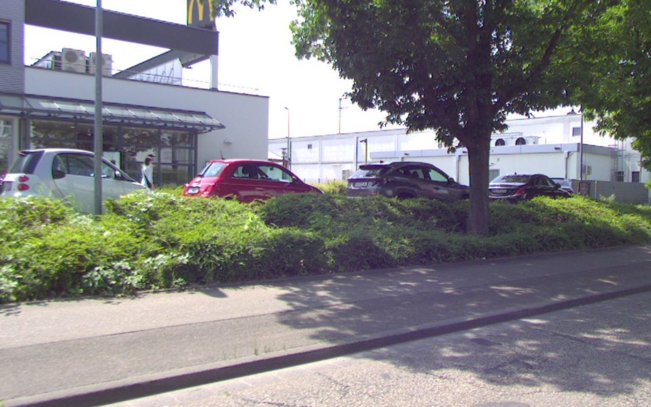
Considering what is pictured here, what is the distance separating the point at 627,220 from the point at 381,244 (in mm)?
10155

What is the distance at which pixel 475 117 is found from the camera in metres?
13.7

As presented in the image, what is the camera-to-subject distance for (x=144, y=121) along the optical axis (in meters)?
25.8

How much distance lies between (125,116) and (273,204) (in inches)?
630

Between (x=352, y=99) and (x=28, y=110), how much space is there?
13.9 m

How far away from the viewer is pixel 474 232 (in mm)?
13910

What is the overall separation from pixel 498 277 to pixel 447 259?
163 cm

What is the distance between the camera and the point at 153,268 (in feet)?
26.3

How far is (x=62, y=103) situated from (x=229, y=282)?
1867 cm

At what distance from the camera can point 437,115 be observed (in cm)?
1361

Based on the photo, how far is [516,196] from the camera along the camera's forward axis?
19.7 m

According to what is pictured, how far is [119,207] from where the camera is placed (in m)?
9.89

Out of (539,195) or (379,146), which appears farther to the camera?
(379,146)

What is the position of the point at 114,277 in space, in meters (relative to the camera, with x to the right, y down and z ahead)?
(-2.61, 0.88, 7.49)

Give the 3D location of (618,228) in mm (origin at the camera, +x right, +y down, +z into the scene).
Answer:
(7926, 643, 15714)

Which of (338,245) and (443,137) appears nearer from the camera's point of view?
(338,245)

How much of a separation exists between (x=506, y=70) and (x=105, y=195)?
8.88m

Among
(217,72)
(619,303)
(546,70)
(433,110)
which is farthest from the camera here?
(217,72)

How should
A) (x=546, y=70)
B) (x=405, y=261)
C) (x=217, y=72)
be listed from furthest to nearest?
(x=217, y=72) → (x=546, y=70) → (x=405, y=261)

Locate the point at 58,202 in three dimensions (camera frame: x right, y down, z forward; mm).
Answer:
(-4094, -18, 9286)

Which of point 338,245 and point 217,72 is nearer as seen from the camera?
point 338,245

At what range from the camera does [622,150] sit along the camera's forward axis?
44261 mm

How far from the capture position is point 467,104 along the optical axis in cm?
1316
